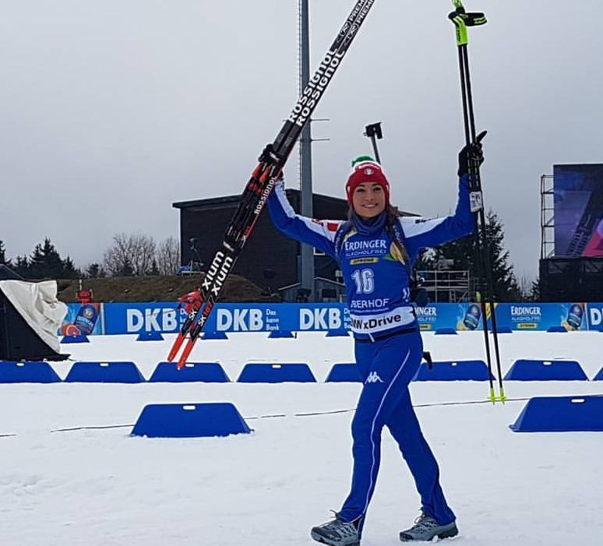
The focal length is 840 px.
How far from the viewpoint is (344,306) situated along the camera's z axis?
27.5 meters

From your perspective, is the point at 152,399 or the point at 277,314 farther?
the point at 277,314

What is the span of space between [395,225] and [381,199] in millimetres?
146

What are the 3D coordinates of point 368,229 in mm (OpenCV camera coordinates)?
(313, -205, 3967)

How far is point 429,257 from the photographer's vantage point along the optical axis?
179 feet

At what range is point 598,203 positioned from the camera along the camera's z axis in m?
33.7

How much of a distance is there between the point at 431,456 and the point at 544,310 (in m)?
24.9

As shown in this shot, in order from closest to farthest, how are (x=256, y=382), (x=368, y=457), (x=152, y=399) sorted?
(x=368, y=457)
(x=152, y=399)
(x=256, y=382)

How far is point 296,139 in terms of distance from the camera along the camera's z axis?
13.2 metres

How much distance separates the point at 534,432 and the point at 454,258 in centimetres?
4530

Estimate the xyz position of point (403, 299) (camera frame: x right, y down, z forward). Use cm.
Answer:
(47, 12, 390)

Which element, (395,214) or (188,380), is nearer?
(395,214)

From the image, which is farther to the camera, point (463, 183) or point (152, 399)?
point (152, 399)

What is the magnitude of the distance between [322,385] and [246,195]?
3478mm

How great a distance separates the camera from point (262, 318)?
2675 cm

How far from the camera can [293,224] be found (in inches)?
168

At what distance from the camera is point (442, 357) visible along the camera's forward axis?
50.5 ft

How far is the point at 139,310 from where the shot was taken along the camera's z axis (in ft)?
85.3

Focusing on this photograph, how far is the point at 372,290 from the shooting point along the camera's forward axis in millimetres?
3887

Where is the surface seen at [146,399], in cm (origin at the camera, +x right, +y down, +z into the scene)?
(-175, 143, 954)

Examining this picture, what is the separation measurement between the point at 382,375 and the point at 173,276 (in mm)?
43727

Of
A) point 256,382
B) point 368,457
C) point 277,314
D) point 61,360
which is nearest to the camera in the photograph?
point 368,457

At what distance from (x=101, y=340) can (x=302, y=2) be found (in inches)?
604
